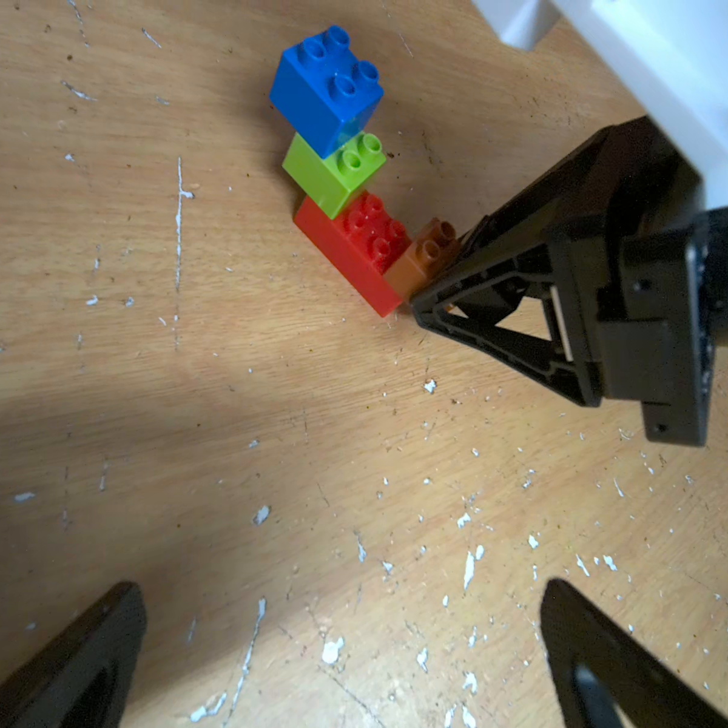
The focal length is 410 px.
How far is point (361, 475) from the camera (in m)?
0.178
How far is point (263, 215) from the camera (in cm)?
19.4
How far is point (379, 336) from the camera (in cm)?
20.5
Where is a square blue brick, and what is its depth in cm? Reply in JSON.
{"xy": [325, 92], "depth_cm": 14.4}
